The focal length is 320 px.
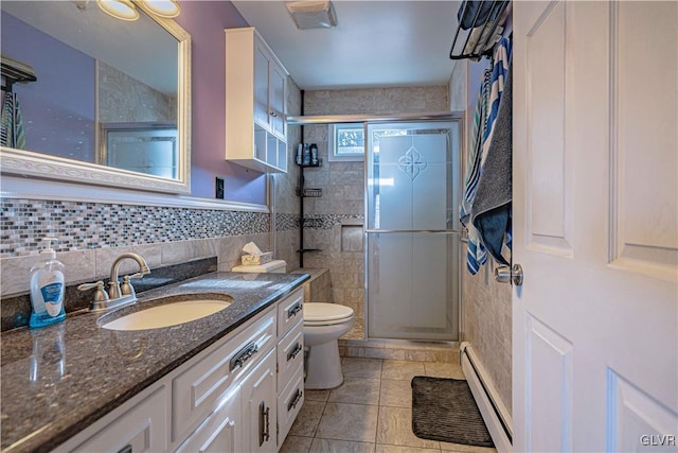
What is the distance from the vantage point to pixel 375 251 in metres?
2.82

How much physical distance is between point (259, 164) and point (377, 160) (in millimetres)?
1070

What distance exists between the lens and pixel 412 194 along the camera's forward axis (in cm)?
273

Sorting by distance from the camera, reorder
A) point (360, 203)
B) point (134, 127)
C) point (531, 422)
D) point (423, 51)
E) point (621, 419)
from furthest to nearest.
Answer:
point (360, 203) > point (423, 51) > point (134, 127) > point (531, 422) > point (621, 419)

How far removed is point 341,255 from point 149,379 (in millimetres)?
3049

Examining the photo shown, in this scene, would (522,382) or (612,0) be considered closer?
(612,0)

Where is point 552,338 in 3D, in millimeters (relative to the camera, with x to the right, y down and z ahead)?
(537, 283, 799)

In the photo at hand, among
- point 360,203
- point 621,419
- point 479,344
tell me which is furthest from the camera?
point 360,203

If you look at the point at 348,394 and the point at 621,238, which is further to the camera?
the point at 348,394

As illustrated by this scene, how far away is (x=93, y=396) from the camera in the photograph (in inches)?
20.5

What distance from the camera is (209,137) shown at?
1815 mm

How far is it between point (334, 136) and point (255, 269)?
217cm

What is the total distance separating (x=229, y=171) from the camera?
6.72 feet

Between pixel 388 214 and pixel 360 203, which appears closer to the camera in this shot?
pixel 388 214

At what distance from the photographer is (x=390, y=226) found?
9.08 ft

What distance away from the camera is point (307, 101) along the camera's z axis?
3613 mm

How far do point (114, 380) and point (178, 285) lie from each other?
879mm

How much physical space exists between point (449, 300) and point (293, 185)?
1.95 m

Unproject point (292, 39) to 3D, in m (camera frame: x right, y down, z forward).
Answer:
(-0.37, -1.49, 2.53)

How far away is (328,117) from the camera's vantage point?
2793 millimetres

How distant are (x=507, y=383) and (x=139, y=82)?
2114 mm

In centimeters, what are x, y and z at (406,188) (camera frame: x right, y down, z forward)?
(58, -33, 273)

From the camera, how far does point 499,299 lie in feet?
5.43
